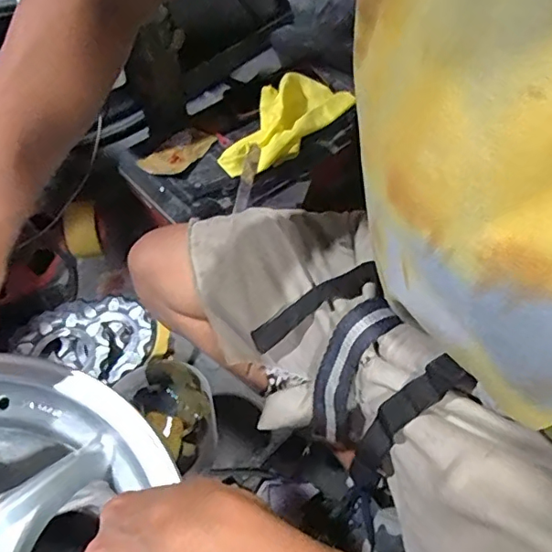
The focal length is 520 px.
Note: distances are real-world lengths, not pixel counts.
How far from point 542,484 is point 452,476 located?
0.052 m

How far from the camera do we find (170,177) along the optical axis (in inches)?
29.07

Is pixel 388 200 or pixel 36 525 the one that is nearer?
pixel 388 200

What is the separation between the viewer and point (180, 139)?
0.797 metres

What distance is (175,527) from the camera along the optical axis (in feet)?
0.760

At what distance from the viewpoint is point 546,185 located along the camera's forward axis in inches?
7.71

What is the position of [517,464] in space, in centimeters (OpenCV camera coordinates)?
(14.9, 11.6, 32.2)

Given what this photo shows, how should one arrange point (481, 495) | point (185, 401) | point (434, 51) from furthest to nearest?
point (185, 401) → point (481, 495) → point (434, 51)

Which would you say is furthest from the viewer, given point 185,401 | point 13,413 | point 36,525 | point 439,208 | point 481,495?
point 185,401

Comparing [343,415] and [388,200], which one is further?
[343,415]

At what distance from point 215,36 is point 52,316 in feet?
1.706

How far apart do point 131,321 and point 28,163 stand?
44.5 cm

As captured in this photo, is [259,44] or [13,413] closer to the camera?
[13,413]

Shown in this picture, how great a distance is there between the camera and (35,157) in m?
0.381

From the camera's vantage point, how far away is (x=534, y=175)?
0.197 m

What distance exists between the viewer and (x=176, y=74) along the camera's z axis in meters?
0.826

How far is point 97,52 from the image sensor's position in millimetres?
372

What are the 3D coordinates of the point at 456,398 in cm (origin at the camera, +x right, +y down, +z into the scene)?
(12.8, 8.6, 36.9)

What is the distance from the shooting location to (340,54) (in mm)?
999

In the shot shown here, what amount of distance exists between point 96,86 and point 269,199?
0.405 m

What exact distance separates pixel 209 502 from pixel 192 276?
0.371 meters

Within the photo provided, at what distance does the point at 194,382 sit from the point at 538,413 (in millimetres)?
497

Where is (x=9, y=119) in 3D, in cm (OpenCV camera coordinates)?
(-18.5, -10.9, 36.3)
